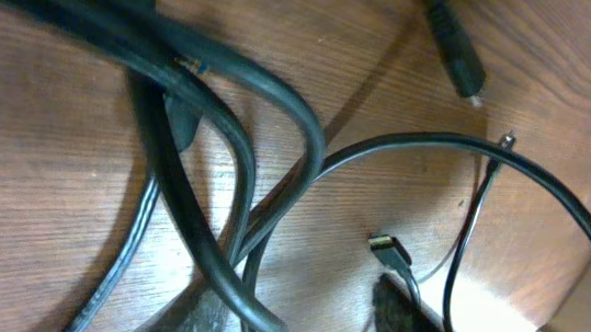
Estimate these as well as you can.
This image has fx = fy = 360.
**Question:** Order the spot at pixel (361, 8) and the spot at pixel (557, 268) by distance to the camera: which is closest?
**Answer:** The spot at pixel (361, 8)

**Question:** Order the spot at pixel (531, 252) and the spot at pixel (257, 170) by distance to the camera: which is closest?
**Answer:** The spot at pixel (257, 170)

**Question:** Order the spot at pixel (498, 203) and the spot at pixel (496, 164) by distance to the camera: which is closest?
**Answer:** The spot at pixel (496, 164)

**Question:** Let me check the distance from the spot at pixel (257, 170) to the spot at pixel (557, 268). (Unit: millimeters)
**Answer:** 575 millimeters

